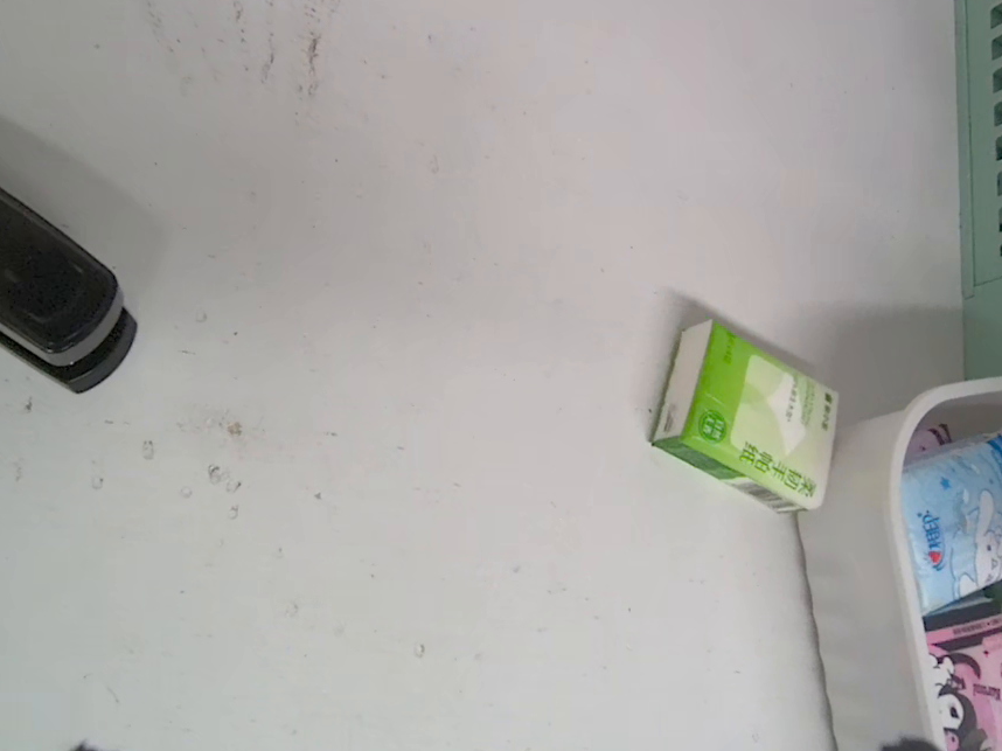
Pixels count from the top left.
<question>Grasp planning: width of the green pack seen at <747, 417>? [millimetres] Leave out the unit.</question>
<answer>54</answer>
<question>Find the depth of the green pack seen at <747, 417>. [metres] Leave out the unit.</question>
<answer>0.326</answer>
